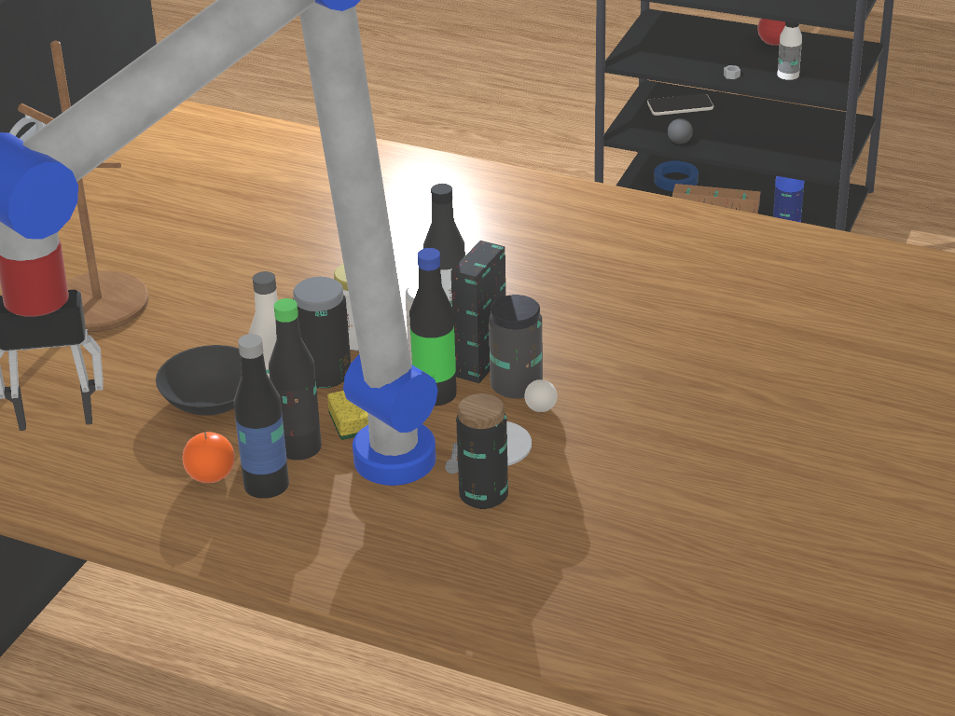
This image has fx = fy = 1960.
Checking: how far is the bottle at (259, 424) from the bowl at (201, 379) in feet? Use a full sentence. The straight-line distance between the bottle at (259, 424) and the bowl at (201, 379) is 1.0 feet.
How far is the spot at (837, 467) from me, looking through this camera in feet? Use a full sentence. The spot at (837, 467) has a depth from the camera of 8.5 feet.
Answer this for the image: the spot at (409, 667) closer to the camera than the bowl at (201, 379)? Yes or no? No
